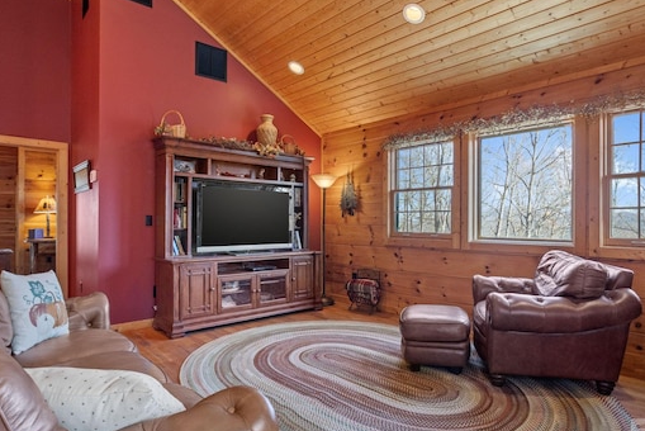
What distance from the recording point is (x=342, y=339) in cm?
391

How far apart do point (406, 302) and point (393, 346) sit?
4.15ft

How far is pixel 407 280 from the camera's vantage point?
4.82 meters

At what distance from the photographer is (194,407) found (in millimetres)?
1160

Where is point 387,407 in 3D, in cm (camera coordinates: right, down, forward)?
(41, 119, 248)

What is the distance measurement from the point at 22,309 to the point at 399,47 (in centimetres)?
361

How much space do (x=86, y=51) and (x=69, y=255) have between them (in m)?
2.42

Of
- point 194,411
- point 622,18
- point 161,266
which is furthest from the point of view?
point 161,266

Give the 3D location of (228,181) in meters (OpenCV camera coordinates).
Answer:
(-1.06, -0.38, 4.77)

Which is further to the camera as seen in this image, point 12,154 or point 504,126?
point 12,154

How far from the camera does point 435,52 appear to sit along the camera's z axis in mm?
3856

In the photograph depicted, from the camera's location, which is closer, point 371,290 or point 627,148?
point 627,148

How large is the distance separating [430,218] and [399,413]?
107 inches

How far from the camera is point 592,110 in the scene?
329cm

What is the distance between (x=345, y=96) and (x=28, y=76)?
365cm

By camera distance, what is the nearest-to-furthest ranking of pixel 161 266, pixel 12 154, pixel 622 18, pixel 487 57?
pixel 622 18 → pixel 487 57 → pixel 161 266 → pixel 12 154

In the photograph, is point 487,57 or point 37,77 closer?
point 487,57

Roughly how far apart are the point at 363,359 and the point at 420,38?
2940 millimetres

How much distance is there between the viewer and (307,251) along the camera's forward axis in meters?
5.23

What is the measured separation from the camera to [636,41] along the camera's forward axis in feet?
9.62

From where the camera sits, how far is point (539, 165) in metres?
3.83

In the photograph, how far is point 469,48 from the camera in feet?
11.9

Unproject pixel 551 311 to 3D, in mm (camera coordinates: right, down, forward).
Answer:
(1489, 621, 2511)
